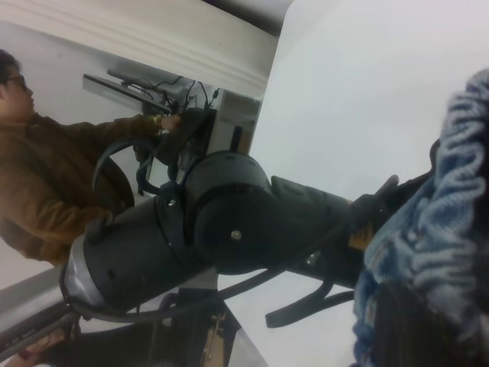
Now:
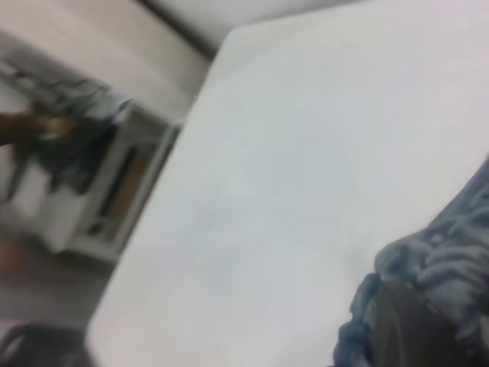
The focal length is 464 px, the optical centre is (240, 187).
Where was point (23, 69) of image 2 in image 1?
[126, 78]
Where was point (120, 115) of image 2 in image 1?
[215, 101]
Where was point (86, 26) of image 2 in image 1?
[165, 32]
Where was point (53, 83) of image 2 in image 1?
[156, 85]
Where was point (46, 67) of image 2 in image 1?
[147, 72]
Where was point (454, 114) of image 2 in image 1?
out of view
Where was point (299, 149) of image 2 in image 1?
[355, 105]
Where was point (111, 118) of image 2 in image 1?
[209, 104]
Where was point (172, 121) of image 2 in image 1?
[254, 99]
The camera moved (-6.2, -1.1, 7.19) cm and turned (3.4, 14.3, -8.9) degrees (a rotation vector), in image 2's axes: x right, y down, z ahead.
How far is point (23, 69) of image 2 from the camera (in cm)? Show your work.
In image 1: (126, 78)
Lens distortion: small
With the camera's turn undone = (126, 78) rotated by (-3.4, -14.3, 8.9) degrees = (14, 71)
Shift in x = 14 − 23 = -9 px, too small to triangulate
Depth ≈ 183.4 cm
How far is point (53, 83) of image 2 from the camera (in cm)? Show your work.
In image 1: (156, 85)
Lens distortion: small
With the camera's turn undone = (156, 85) rotated by (-3.4, -14.3, 8.9) degrees = (47, 85)
Shift in x = 47 − 53 = -6 px, too small to triangulate
Depth ≈ 188.6 cm
